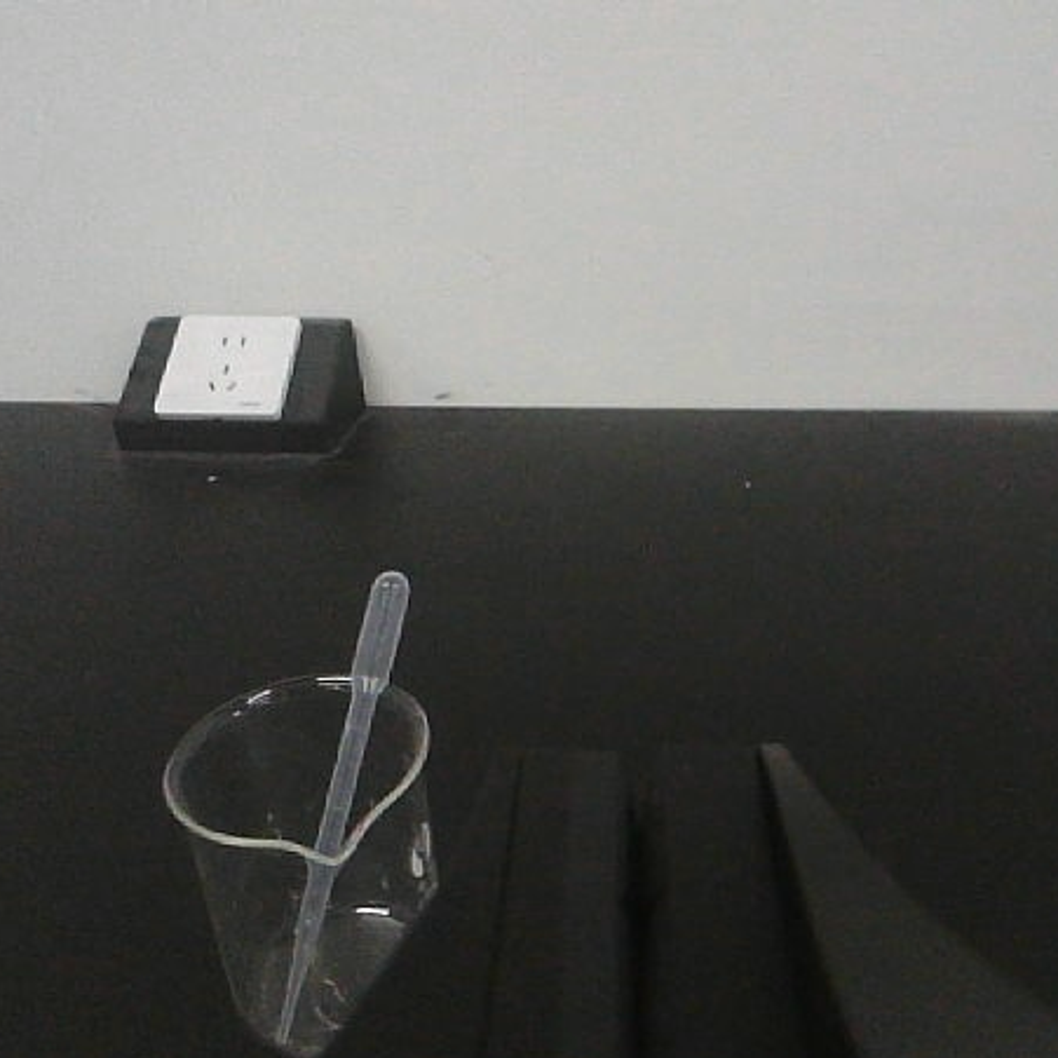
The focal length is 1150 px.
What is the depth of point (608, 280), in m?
0.808
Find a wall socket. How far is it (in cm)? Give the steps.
Location: (228, 369)
Endpoints: (166, 366), (293, 369)
Size in pixels = sqrt((293 - 166)**2 + (369 - 366)**2) = 127 px
Real size ~ 8.7 cm
Depth = focal length * real size / size in pixels = 1150 * 8.7 / 127 = 78.8 cm
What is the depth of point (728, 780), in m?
0.106
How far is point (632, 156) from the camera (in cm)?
76.6
